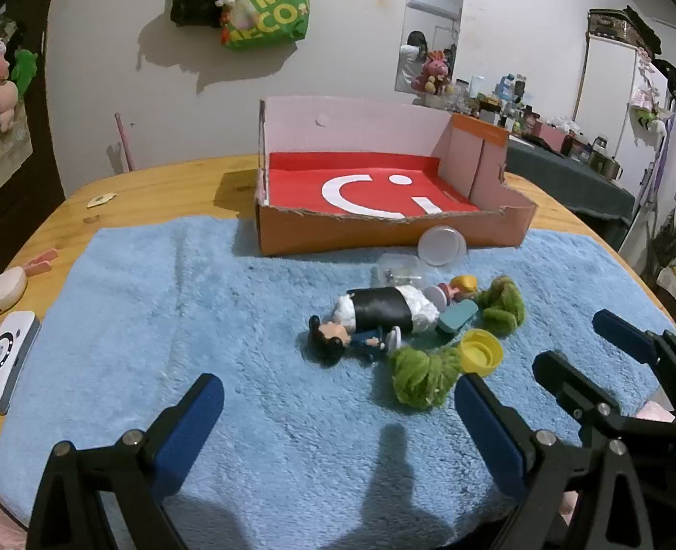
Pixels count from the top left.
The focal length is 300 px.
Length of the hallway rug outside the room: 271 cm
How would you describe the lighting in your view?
Bright, with visible shadows
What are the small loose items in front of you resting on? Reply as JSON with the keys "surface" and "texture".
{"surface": "towel", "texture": "fluffy"}
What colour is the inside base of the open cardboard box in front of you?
The inside base of the box is red with white markings.
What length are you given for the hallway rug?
271 cm
Along the viewing direction, how far away is the black-and-white roll at (386,309) (centimetres)?
Roughly 17.7 centimeters
